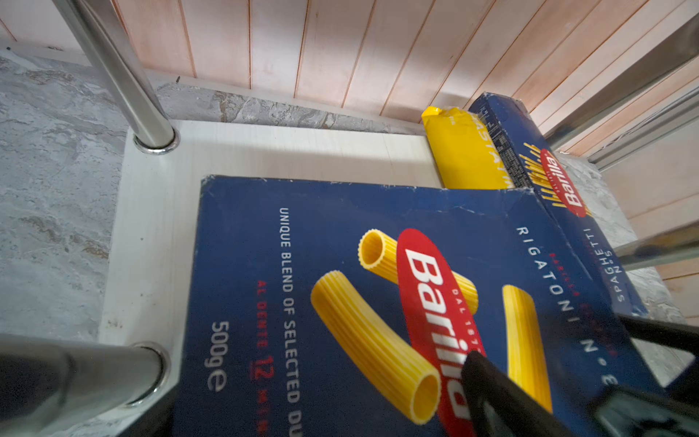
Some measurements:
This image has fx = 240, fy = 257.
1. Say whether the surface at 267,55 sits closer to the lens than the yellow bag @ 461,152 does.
nope
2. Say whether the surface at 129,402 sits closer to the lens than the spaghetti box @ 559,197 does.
yep
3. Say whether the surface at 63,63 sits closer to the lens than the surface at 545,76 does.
yep
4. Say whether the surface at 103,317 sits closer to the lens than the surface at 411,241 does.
nope
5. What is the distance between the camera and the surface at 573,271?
The surface at 573,271 has a depth from the camera of 13.6 cm.
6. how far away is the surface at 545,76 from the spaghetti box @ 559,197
The surface at 545,76 lies at a distance from the spaghetti box @ 559,197 of about 25.2 cm.
